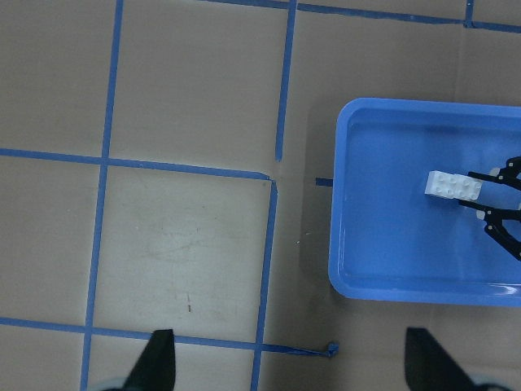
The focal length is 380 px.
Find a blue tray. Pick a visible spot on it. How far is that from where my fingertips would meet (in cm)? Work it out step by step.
Where the fingertips would meet: pixel (291, 332), depth ≈ 16.0 cm
Blue tray: pixel (404, 244), depth ≈ 52.5 cm
Forward = object depth − fingertip depth = 52.5 − 16.0 = 36.5 cm
Right of the fingertips ≈ 18.4 cm
Down from the fingertips ≈ 1.1 cm
Distance = √(forward² + right² + down²) = √(36.5² + 18.4² + 1.1²) = 40.9 cm
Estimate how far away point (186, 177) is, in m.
0.53
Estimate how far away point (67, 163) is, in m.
0.53
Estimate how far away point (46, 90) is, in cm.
52.4
